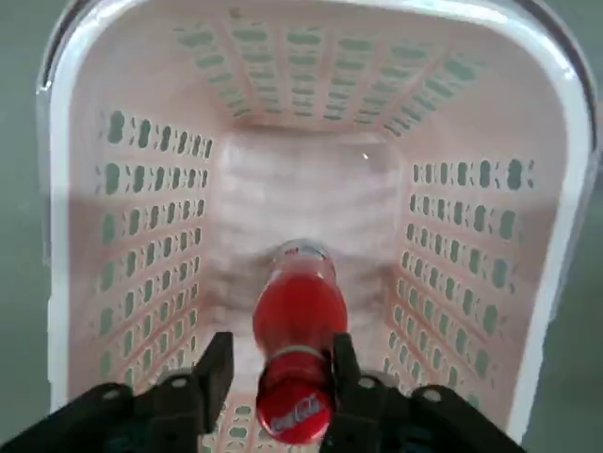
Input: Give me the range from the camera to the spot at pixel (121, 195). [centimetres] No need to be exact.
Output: 17 cm from the camera.
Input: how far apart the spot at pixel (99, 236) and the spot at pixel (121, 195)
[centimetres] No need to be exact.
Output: About 2 cm.
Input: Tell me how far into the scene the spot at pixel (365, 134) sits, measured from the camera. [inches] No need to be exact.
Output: Roughly 11 in.
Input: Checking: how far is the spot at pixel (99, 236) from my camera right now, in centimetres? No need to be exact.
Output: That's 16 cm.
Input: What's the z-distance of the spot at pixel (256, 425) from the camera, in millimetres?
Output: Somewhere near 287 mm.
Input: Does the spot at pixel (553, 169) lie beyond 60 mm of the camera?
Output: Yes.
